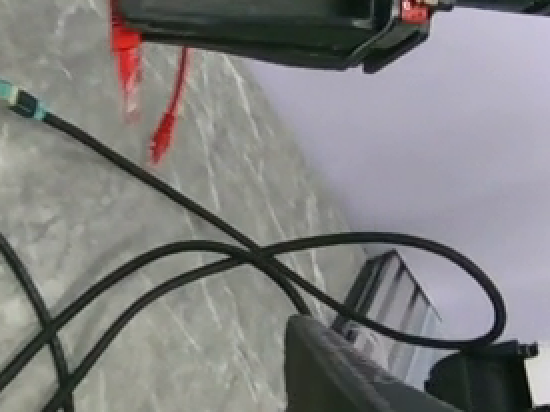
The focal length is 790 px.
front-most of the spot at (239, 97), the spot at (57, 319): the spot at (57, 319)
the spot at (227, 299) camera distance: 55.7 cm
distance from camera to the spot at (399, 213): 82.1 cm
the spot at (67, 67) depth value: 52.0 cm
spatial distance the spot at (239, 97) to the spot at (227, 299): 22.6 cm
sensor-to-spot at (47, 61) distance: 50.4 cm
viewer distance to the spot at (129, 193): 51.6 cm
